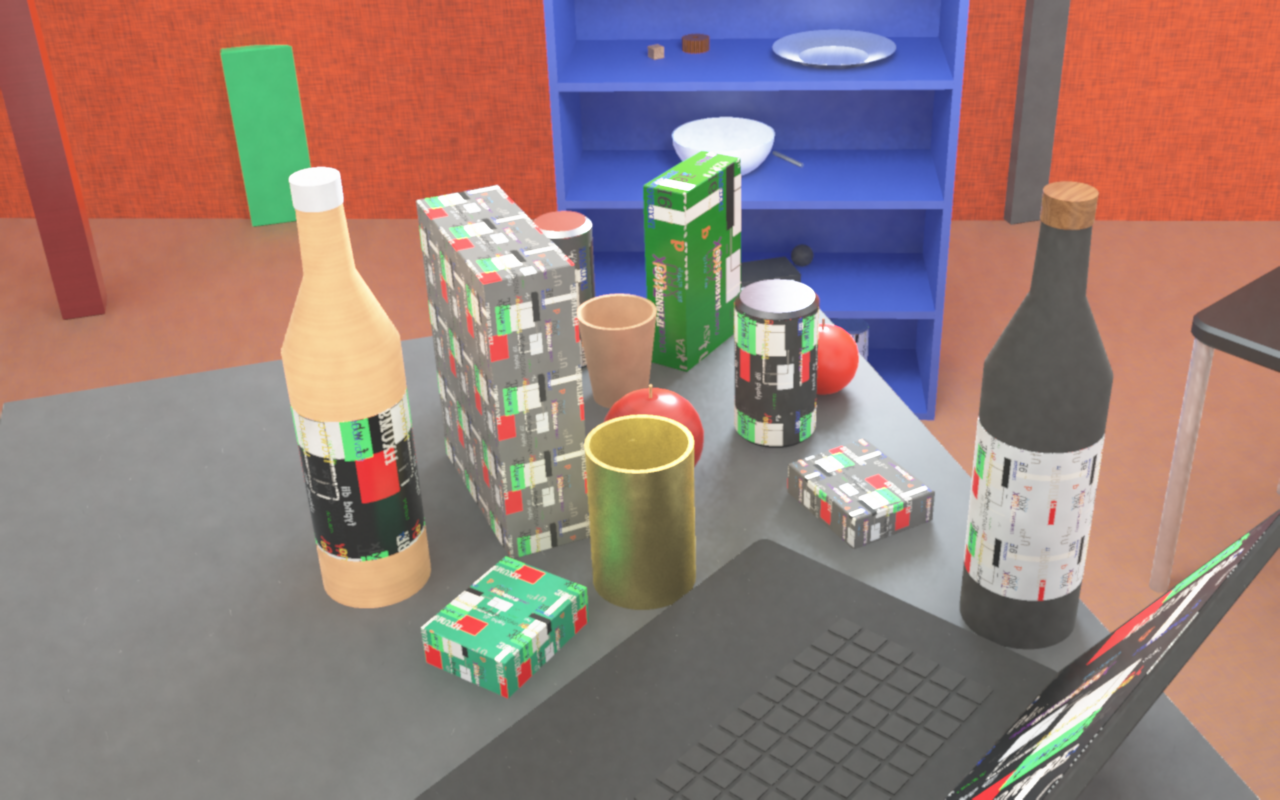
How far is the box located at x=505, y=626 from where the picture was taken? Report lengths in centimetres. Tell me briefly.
Depth: 90.4 cm.
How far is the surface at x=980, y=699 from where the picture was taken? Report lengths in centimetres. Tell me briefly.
Roughly 85.6 cm from the viewpoint.
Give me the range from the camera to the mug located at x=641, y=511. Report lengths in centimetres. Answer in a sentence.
The mug located at x=641, y=511 sits about 92.1 cm away.
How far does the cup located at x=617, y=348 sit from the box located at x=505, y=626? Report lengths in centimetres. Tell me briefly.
Estimated: 32.3 cm.
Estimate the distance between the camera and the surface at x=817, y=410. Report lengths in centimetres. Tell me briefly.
About 118.3 cm from the camera.
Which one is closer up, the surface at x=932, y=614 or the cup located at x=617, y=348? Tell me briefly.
The surface at x=932, y=614.
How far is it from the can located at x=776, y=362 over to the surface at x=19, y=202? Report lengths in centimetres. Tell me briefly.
~308.1 cm
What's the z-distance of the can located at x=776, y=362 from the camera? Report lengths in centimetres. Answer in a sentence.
I'd estimate 109.0 cm.
